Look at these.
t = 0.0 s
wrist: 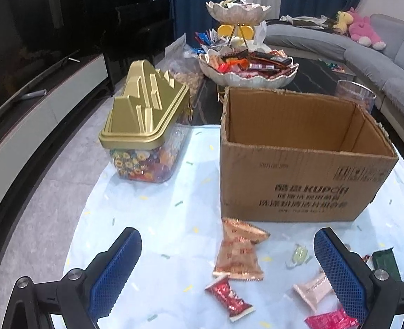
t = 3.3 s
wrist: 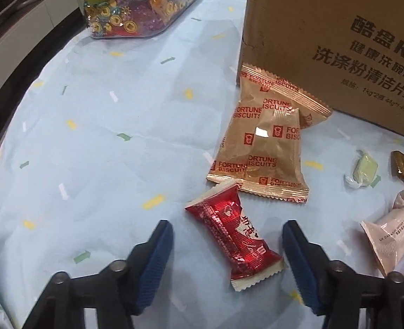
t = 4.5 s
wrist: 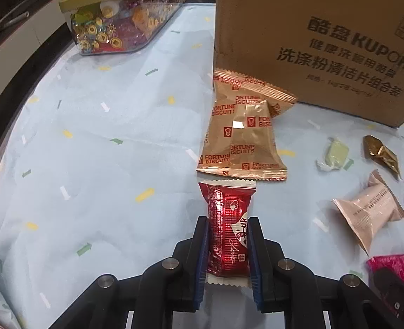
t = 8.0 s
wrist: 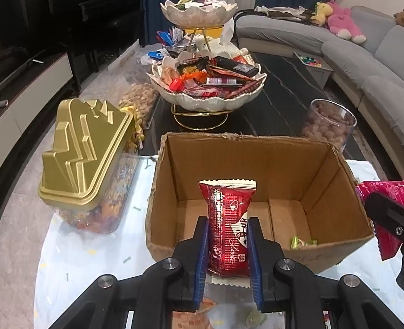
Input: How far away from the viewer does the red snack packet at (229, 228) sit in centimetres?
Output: 10.7 centimetres
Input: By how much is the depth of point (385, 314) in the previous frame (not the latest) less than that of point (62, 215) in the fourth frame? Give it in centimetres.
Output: 26.5 centimetres
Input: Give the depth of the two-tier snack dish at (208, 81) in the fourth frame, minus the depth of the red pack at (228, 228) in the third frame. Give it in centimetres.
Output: 33.8 centimetres
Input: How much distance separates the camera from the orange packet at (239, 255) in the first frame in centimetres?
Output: 25.4 centimetres
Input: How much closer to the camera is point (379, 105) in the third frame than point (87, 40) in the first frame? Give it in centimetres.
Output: 121.9 centimetres
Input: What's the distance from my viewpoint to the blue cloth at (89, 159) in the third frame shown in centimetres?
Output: 17.2 centimetres
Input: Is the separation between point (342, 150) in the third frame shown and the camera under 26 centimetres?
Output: yes
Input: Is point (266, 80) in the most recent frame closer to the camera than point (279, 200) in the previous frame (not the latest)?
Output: no
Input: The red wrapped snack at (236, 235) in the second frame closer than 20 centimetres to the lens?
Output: yes
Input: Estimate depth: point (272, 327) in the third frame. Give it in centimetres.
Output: 10.7 centimetres
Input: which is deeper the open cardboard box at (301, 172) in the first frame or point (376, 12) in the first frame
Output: point (376, 12) in the first frame
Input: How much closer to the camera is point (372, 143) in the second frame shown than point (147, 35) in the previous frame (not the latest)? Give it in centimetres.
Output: 9.5 centimetres
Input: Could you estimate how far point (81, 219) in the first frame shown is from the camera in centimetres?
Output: 33.9 centimetres
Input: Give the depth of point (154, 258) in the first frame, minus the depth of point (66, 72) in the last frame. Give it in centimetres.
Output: -97.5 centimetres
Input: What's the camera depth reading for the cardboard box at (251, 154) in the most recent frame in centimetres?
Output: 28.3 centimetres
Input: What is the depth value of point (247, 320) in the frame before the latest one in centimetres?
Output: 11.2 centimetres
